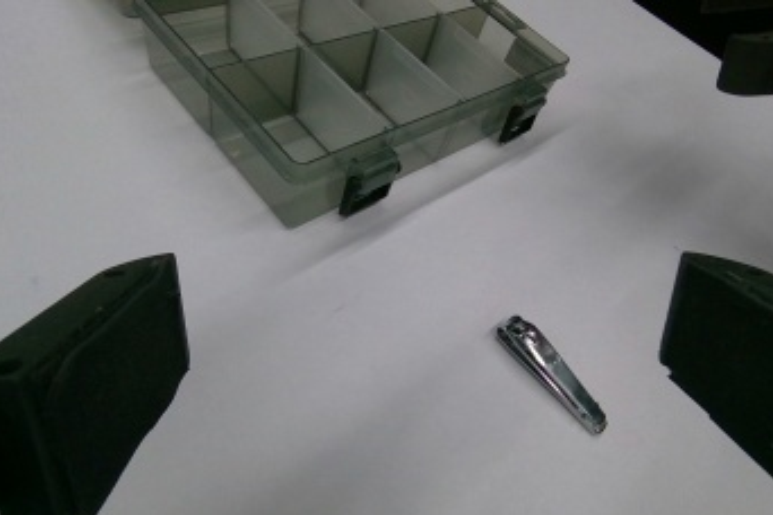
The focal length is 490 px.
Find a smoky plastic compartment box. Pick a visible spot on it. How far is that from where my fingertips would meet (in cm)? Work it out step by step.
Where the fingertips would meet: pixel (436, 279), depth ≈ 11.2 cm
Smoky plastic compartment box: pixel (337, 91), depth ≈ 22.3 cm
Forward = object depth - fingertip depth = 22.3 - 11.2 = 11.1 cm
Right of the fingertips ≈ -3.5 cm
Down from the fingertips ≈ -8.4 cm
Straight-line distance = √(forward² + right² + down²) = √(11.1² + (-3.5)² + (-8.4)²) = 14.4 cm
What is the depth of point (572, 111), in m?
0.34
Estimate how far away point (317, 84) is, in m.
0.23
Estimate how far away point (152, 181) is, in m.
0.21
